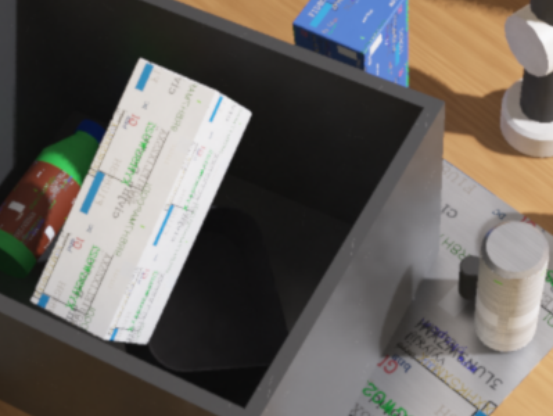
[request] I want to know how far the bottle near (39, 203) is from the point at (419, 260). (in inches) Leave out the unit.
[reply] 13.4
[request] The point at (419, 260) vs the point at (422, 29): is the first one farther from the camera?
[reply] no
[request] Estimate the camera's range to the point at (261, 223). (in inches) Leave out the unit.
[reply] 47.2
[request] distance from camera to the bottle near (39, 203) (inches)? Leave out the unit.
[reply] 46.0
[request] What depth would a depth sensor at the camera report for the point at (45, 115) (inches)? Leave out the unit.
[reply] 49.0
